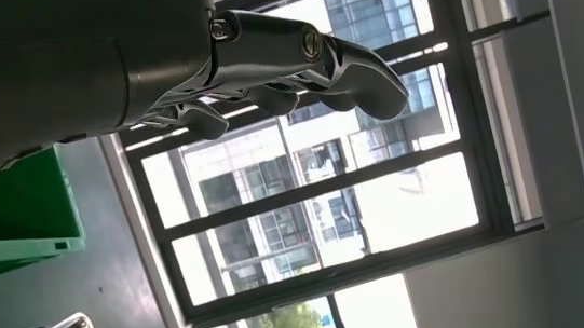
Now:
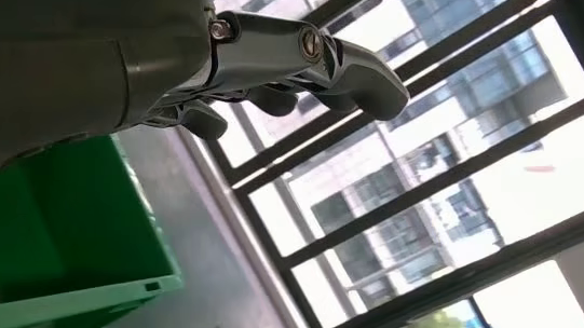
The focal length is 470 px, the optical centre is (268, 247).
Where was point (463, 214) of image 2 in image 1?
[340, 217]
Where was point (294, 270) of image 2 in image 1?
[173, 243]
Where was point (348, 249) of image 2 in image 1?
[228, 231]
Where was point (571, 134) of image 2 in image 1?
[439, 168]
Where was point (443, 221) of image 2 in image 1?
[320, 221]
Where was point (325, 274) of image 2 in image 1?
[203, 252]
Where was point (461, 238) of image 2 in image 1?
[333, 240]
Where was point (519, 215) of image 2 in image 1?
[388, 228]
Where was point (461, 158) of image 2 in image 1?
[348, 166]
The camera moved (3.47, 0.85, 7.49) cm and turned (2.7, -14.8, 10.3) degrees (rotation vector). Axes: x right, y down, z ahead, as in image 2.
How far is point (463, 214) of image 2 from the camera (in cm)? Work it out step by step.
Match in image 1: (340, 217)
Lens distortion: small
Without the rotation = (340, 217) rotated by (-2.7, 14.8, -10.3) degrees = (466, 213)
Disparity in x = 466 - 463 = 3 px, too small to triangulate
Estimated depth ≈ 244.6 cm
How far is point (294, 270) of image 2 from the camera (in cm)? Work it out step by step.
Match in image 1: (173, 243)
Lens distortion: small
Without the rotation = (173, 243) rotated by (-2.7, 14.8, -10.3) degrees = (298, 271)
Disparity in x = 298 - 294 = 4 px, too small to triangulate
Estimated depth ≈ 276.1 cm
